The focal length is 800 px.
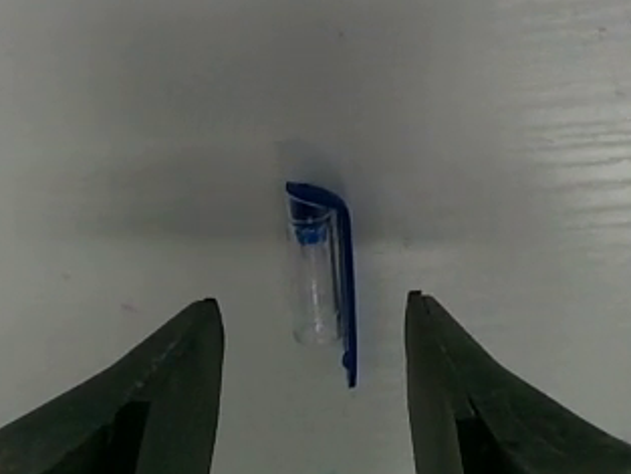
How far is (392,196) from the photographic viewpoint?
0.166 meters

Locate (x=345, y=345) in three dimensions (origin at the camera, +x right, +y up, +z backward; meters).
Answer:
(0.007, -0.025, -0.183)

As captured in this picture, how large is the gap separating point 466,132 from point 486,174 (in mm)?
10

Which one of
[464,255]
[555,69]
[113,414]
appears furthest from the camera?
[464,255]

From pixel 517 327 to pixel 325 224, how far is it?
0.168 ft

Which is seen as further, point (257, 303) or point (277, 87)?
point (257, 303)

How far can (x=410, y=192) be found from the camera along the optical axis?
0.165 metres

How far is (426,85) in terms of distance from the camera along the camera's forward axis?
6.08 inches

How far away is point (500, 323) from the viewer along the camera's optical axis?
18.0 cm

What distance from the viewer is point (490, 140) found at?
159mm

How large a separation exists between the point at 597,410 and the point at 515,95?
83mm

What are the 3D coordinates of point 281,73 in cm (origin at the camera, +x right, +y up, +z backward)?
(-0.7, 3.2, -15.5)

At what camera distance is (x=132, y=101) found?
0.524 feet

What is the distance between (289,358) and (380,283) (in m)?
0.029

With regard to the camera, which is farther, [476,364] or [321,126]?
[321,126]

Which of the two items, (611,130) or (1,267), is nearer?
(611,130)

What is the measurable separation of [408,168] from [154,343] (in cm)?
6.8

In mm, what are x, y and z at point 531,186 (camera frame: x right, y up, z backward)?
(45, 10, -163)

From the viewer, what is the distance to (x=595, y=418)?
0.191m

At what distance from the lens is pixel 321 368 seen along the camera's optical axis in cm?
18.9

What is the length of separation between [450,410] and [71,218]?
11.0cm

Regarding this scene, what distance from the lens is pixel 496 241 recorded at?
0.556ft

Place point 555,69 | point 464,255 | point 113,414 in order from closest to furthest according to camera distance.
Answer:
point 113,414 → point 555,69 → point 464,255
